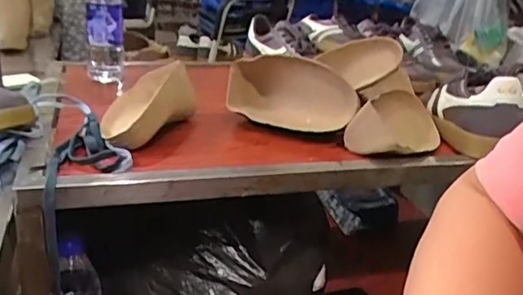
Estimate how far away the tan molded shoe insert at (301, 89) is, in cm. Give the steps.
Edge pixels: (227, 85), (359, 103)
True size: about 17.4 cm
Size in pixels = sqrt((359 - 227)^2 + (103 - 85)^2) = 133 px
Focal length: about 540 px
Depth = focal length * true size / size in pixels = 540 * 17.4 / 133 = 70.6 cm
